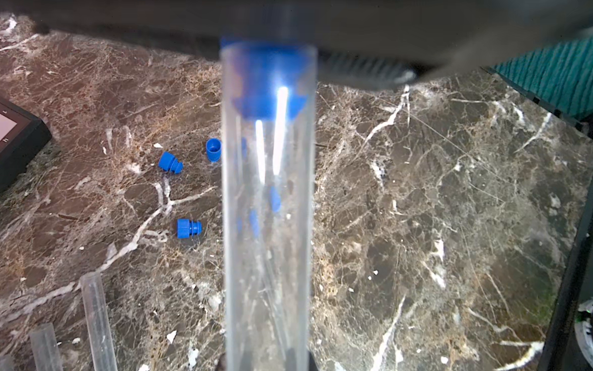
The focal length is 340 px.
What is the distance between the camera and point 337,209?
13.49 inches

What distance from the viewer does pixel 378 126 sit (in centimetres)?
39.7

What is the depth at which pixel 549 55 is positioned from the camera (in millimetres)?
490

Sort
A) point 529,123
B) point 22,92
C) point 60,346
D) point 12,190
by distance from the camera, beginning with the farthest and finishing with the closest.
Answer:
1. point 529,123
2. point 22,92
3. point 12,190
4. point 60,346

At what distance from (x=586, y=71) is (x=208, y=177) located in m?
0.507

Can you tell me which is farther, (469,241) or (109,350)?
(469,241)

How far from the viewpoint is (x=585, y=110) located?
0.518 meters

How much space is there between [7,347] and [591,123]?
0.689m

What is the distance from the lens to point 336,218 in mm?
338

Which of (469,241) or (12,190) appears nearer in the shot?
(12,190)

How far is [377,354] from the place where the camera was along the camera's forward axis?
296 millimetres

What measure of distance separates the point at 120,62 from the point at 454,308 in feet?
1.341

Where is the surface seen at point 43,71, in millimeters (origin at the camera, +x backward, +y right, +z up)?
(-325, -267, 112)

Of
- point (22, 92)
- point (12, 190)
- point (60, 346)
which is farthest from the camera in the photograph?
point (22, 92)

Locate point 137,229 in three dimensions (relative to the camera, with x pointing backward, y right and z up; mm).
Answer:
(-287, -142, -36)

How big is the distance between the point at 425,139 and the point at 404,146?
0.030 m

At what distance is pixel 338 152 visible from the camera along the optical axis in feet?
1.215

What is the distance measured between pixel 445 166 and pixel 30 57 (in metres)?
0.464

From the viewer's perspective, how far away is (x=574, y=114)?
0.531 m

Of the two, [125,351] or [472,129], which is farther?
[472,129]

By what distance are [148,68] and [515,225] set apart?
1.387 feet

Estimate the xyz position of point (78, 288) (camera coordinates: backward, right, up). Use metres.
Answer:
(-0.257, -0.176, -0.078)

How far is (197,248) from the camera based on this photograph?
29.3 cm
